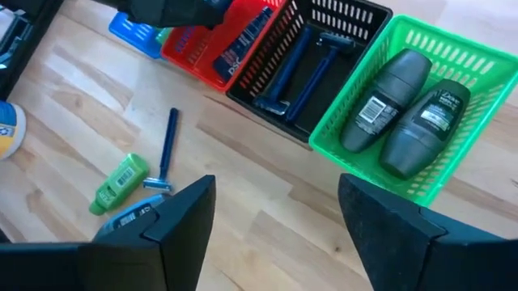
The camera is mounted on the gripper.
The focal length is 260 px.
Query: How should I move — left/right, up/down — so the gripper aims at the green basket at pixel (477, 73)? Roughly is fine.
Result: 0.19m right and 0.03m up in the tool frame.
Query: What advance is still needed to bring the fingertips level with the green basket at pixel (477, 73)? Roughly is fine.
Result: 0.15m along the approach axis.
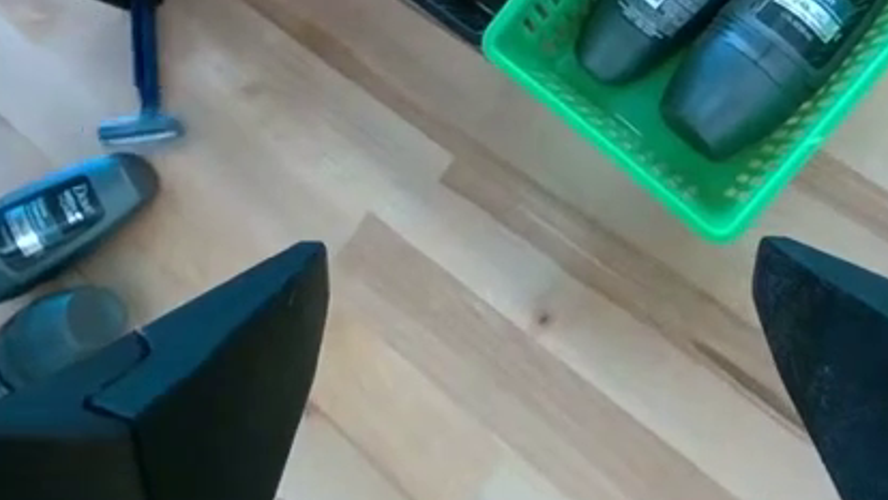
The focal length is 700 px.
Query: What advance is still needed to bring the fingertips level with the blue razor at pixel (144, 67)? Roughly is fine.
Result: 0.26m along the approach axis.
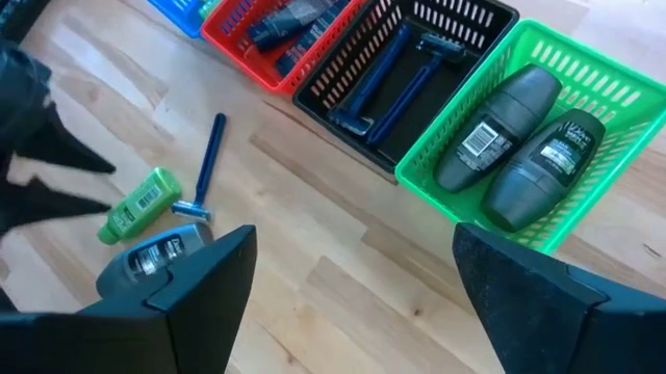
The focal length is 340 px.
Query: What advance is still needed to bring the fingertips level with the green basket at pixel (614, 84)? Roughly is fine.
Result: 0.15m along the approach axis.
